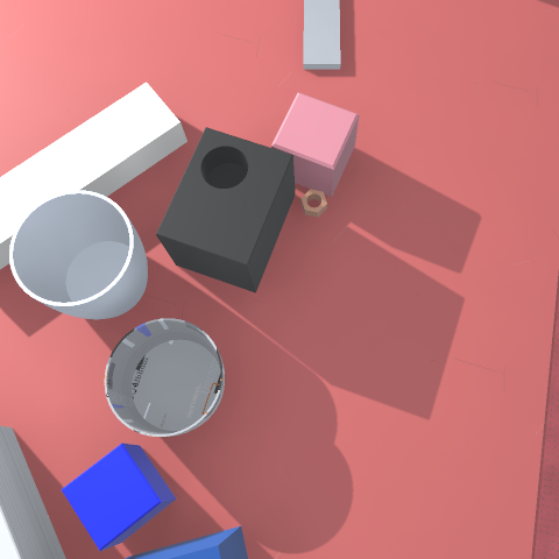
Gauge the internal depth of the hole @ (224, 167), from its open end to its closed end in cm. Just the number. 1.7
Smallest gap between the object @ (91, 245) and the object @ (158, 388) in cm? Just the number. 1.5
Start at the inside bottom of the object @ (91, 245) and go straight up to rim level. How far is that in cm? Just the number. 4.8
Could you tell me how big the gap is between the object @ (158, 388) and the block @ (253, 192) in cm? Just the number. 3.2
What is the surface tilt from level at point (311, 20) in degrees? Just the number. 0
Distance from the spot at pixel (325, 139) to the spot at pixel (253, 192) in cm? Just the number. 5.1
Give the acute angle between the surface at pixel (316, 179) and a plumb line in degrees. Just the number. 0
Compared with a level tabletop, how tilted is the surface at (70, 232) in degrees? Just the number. 81
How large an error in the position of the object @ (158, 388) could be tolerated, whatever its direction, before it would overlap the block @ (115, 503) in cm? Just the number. 0.7
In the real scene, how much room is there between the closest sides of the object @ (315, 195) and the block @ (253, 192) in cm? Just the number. 0.5
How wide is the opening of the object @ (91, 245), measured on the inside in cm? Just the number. 5.3
